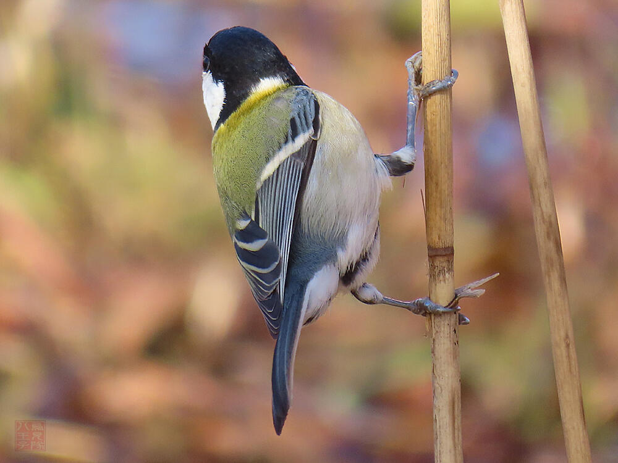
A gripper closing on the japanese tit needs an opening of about 6cm.
